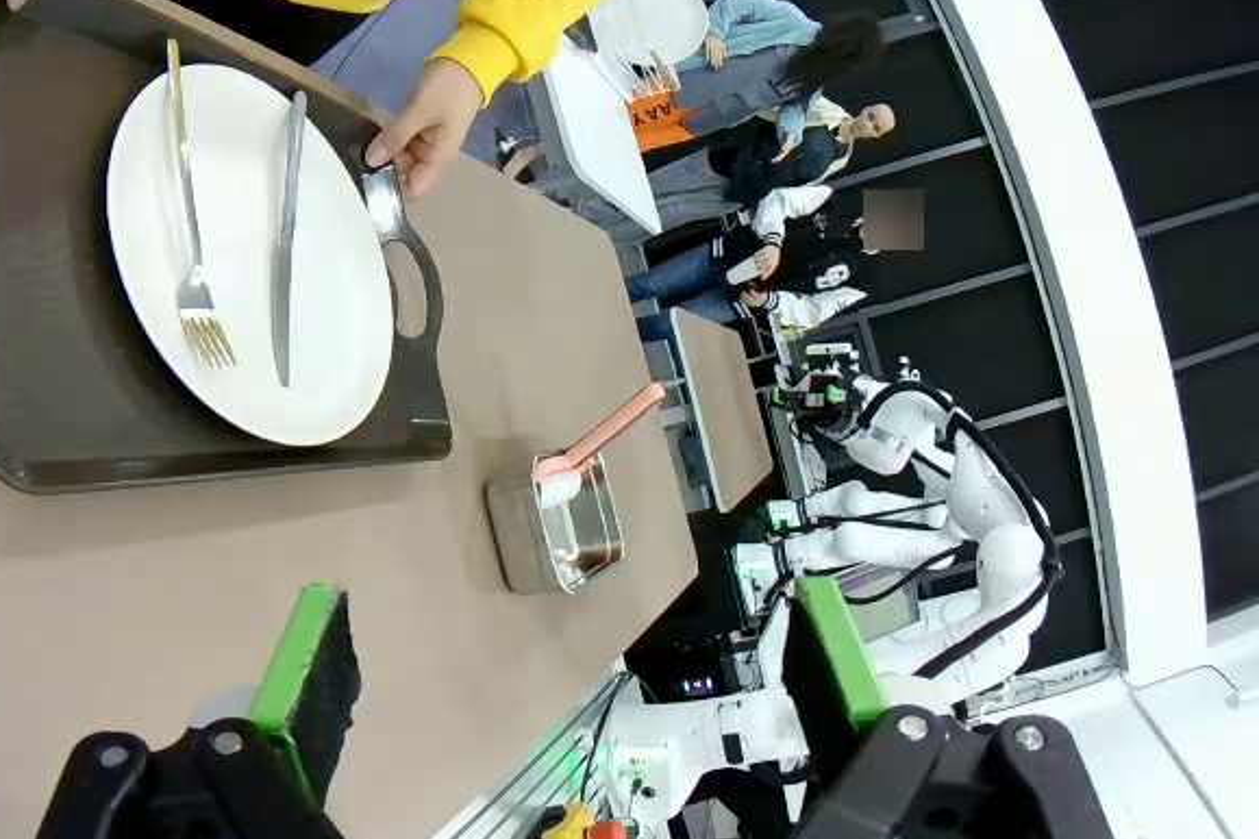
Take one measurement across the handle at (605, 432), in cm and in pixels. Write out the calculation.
Physical size ≈ 10.8 cm
Edge pixels: (568, 464), (659, 387)
Size in the image = √((659 − 568)² + (464 − 387)²) = 119 px
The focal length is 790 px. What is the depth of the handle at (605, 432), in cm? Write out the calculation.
Depth = focal length × physical size / size in the image = 790 × 10.8 / 119 = 71.7 cm
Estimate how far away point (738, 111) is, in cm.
317.9
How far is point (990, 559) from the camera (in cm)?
96.8
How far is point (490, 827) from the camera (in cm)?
77.6
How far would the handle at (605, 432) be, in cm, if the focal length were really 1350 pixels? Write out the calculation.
Depth = focal length × physical size / size in the image = 1350 × 10.8 / 119 = 122.5 cm
